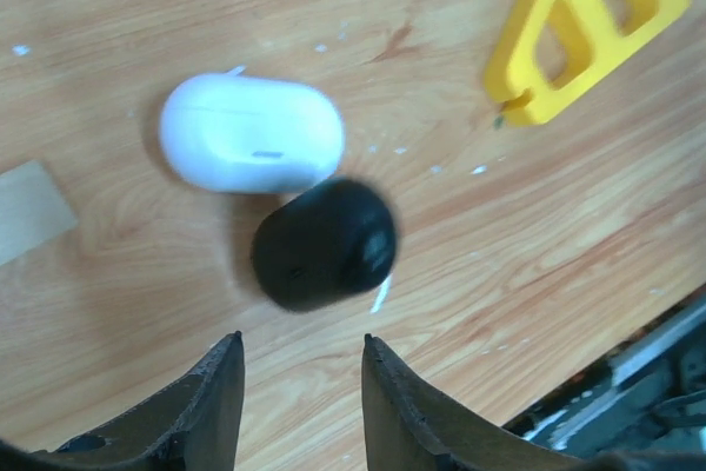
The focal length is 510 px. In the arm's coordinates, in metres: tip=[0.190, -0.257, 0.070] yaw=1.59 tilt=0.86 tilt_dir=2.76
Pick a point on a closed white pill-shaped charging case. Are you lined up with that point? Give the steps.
Closed white pill-shaped charging case: pixel (251, 132)
Where the gripper would land, going straight down: (240, 313)
Offset right in the picture ≈ -0.005 m (measured in the arm's xy plane; from this camera angle, the point appears right of the landing spot)
Offset up in the picture ≈ 0.067 m
Picture right, in the arm's axes = (cos(yaw), sin(yaw)) = (cos(1.59), sin(1.59)) = (-0.019, 1.000)
Picture up, in the arm's axes = (-sin(yaw), cos(yaw)) = (-1.000, -0.019)
Move = offset right × picture right + offset up × picture up = -0.005 × (-0.019, 1.000) + 0.067 × (-1.000, -0.019) = (-0.067, -0.006) m
Goal = tip + move = (0.190, -0.257) + (-0.067, -0.006) = (0.123, -0.263) m
Length of the move = √((-0.067)² + (-0.006)²) = 0.067 m
Lined up (within 0.02 m)? 0.067 ≥ 0.02, so no
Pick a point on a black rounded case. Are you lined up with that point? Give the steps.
Black rounded case: pixel (325, 244)
Where the gripper would land, going straight down: (240, 313)
Offset right in the picture ≈ 0.011 m
Offset up in the picture ≈ 0.030 m
Picture right, in the arm's axes = (cos(yaw), sin(yaw)) = (cos(1.59), sin(1.59)) = (-0.019, 1.000)
Picture up, in the arm's axes = (-sin(yaw), cos(yaw)) = (-1.000, -0.019)
Move = offset right × picture right + offset up × picture up = 0.011 × (-0.019, 1.000) + 0.030 × (-1.000, -0.019) = (-0.030, 0.010) m
Goal = tip + move = (0.190, -0.257) + (-0.030, 0.010) = (0.160, -0.247) m
Length of the move = √((-0.030)² + 0.010²) = 0.032 m
Lined up (within 0.02 m)? 0.032 ≥ 0.02, so no
